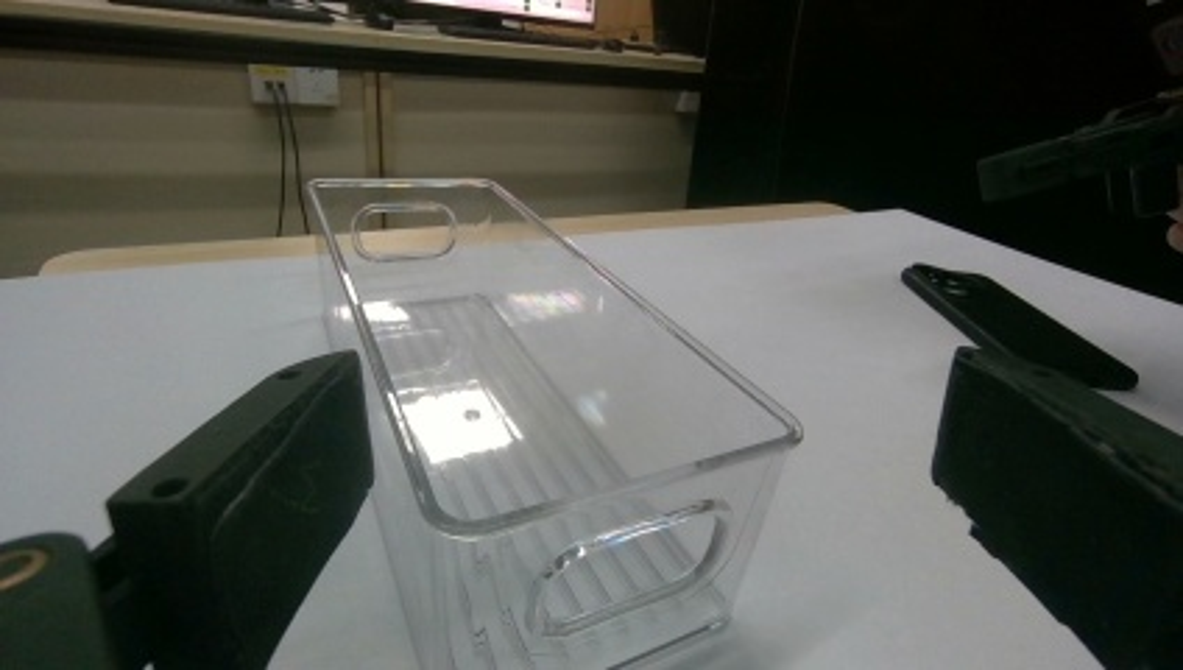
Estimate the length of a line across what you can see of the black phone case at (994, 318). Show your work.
Actual size ≈ 16.5 cm
Endpoints: (911, 266), (1107, 389)
Size in pixels = √((1107 − 911)² + (389 − 266)²) = 231 px
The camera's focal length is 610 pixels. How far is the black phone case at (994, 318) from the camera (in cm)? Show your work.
Distance = focal length × actual size ÷ size in pixels = 610 × 16.5 ÷ 231 = 43.6 cm
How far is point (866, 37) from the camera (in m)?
1.323
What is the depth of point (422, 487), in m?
0.123
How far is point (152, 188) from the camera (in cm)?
125.4
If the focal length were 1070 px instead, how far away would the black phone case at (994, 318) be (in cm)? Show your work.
Distance = focal length × actual size ÷ size in pixels = 1070 × 16.5 ÷ 231 = 76.4 cm
